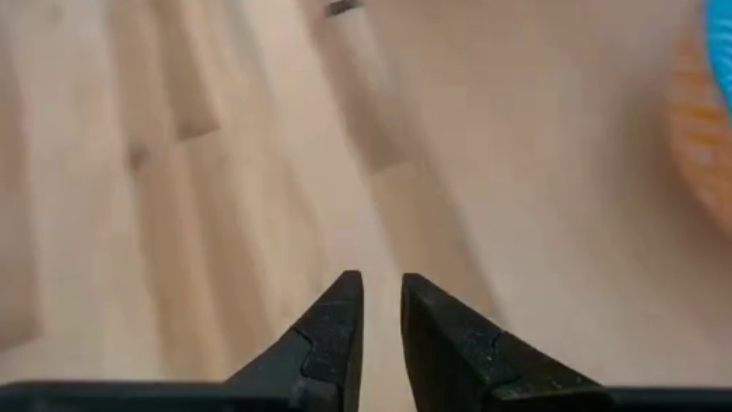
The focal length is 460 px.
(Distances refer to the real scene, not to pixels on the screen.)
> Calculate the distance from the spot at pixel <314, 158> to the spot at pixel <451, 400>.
They're about 28.6 cm apart.
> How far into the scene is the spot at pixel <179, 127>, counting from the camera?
About 36.9 cm from the camera.
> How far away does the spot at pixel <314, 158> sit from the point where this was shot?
The camera is 34.5 cm from the spot at pixel <314, 158>.
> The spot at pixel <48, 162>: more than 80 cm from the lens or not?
No.
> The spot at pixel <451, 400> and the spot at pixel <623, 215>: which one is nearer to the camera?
That's the spot at pixel <451, 400>.
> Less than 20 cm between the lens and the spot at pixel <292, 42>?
No.
